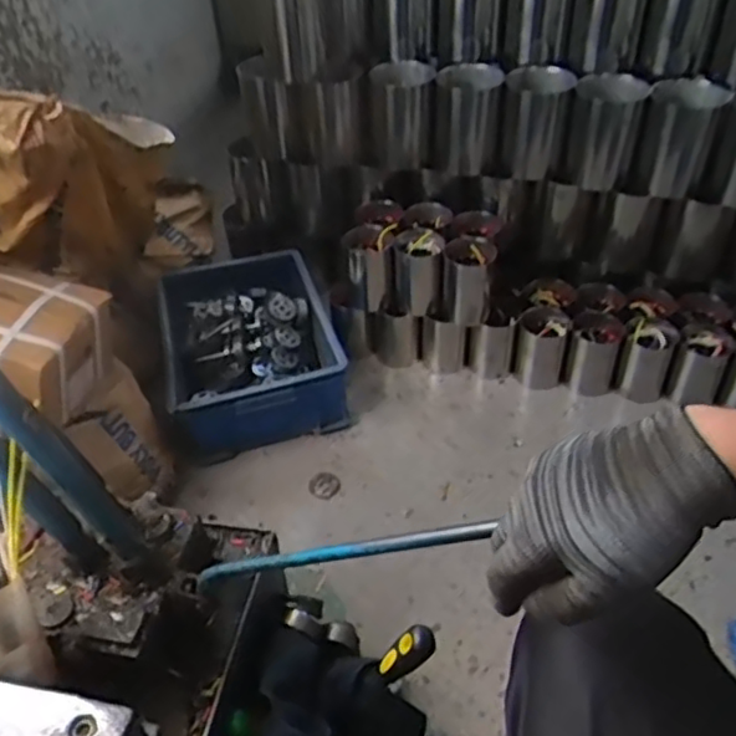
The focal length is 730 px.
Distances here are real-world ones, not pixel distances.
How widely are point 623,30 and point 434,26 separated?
31.5 cm

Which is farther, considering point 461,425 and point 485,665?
point 461,425

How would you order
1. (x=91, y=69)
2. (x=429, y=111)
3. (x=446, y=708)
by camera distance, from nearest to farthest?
(x=446, y=708)
(x=429, y=111)
(x=91, y=69)

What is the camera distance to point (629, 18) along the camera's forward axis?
109.8cm

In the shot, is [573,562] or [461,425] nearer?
[573,562]

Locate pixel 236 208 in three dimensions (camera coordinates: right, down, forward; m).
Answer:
(-0.267, -0.325, 1.483)

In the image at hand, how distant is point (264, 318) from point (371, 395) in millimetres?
241

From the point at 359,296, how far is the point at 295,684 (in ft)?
2.50

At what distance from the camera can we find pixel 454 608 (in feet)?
3.33

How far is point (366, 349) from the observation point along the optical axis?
138.3 centimetres

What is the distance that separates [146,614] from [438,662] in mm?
463

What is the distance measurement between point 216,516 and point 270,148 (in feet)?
2.26

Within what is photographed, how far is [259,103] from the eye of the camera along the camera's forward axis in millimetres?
1322

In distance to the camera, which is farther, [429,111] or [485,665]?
[429,111]

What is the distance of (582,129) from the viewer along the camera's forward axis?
116.2cm

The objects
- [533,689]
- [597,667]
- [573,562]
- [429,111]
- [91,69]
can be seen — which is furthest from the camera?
[91,69]

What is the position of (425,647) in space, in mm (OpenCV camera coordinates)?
(55, 267, 697)

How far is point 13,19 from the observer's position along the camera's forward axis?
4.683 ft

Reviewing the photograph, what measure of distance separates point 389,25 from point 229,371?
66.9cm

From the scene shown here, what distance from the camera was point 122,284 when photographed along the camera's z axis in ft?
4.31

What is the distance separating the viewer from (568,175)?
121.6 centimetres

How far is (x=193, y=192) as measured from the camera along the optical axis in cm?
147.7

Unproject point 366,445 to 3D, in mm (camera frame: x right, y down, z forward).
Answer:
(-3, 132, 1242)
